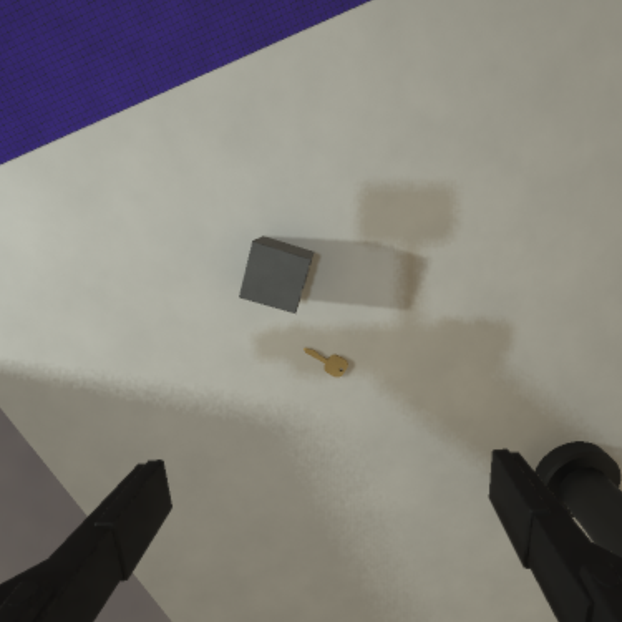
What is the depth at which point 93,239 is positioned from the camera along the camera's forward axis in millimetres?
336

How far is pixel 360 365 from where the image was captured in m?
0.353

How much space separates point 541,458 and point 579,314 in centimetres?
17.1

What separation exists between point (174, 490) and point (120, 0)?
1.314 metres

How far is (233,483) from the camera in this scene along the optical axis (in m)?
0.403

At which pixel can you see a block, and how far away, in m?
(276, 274), 0.285 m

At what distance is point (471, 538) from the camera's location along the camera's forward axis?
408 mm

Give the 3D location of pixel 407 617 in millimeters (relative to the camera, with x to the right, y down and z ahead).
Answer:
(131, 400, 451)

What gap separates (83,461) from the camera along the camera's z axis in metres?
0.405

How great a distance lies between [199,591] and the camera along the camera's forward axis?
452 millimetres

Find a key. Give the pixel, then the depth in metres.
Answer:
[330, 362], 0.351 metres

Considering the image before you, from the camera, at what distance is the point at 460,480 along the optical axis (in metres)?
0.385

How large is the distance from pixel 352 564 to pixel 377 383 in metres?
0.245

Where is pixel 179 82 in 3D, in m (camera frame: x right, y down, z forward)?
(-0.373, -0.684, 1.125)

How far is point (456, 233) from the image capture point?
0.309m
